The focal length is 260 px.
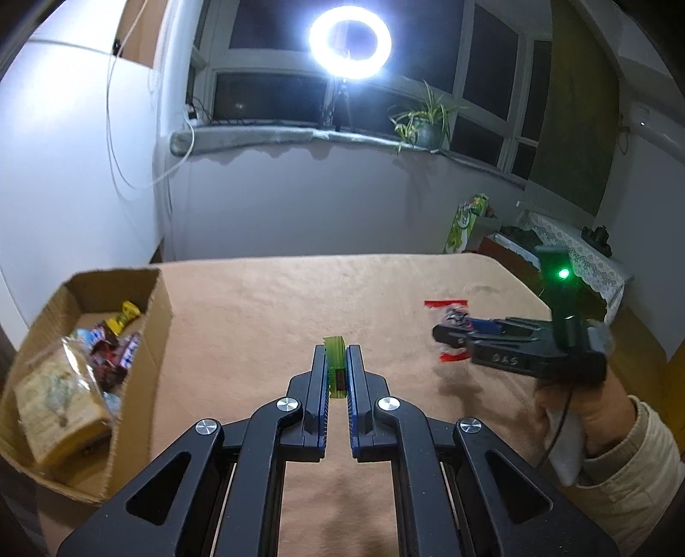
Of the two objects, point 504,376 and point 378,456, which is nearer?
point 378,456

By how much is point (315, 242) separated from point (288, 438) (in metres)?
0.849

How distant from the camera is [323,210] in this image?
833 millimetres

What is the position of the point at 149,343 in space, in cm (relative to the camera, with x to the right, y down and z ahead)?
(-17.4, 5.4, 19.5)

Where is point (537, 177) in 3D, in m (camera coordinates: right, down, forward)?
(1.001, -0.541, 0.957)

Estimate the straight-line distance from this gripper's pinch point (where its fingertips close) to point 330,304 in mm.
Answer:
224

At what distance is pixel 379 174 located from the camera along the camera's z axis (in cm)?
82.2

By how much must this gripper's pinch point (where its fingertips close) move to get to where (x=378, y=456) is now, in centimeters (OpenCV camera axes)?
(1.2, 1.5, -6.5)

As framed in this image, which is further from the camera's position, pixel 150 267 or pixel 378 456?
pixel 150 267

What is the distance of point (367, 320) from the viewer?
13.28 inches

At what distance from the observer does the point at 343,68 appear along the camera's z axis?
24.69 inches

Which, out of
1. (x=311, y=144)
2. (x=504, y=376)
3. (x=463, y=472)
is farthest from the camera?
(x=311, y=144)

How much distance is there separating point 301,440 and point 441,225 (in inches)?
44.06

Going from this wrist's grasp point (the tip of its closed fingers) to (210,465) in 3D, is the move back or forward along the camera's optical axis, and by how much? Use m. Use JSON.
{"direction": "back", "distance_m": 0.079}

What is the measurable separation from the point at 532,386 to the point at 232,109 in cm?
164.5

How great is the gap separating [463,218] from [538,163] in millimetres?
555

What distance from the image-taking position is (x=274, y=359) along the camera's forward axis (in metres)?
0.264

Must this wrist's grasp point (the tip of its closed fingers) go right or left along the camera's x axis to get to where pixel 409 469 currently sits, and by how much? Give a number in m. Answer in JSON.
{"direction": "right", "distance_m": 0.018}

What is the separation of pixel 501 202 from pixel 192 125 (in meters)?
1.375

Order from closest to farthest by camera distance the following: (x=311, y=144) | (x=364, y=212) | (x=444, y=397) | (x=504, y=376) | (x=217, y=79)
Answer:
(x=444, y=397)
(x=504, y=376)
(x=311, y=144)
(x=364, y=212)
(x=217, y=79)

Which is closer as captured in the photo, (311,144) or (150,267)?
(150,267)

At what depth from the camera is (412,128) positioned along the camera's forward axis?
703 millimetres

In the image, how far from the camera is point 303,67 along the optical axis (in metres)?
1.076

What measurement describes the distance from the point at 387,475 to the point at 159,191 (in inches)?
32.51

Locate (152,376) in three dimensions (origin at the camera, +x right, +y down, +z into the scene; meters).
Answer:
(-0.173, 0.085, 0.191)

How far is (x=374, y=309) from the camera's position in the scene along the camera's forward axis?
0.358 meters

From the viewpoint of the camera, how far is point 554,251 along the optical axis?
143 millimetres
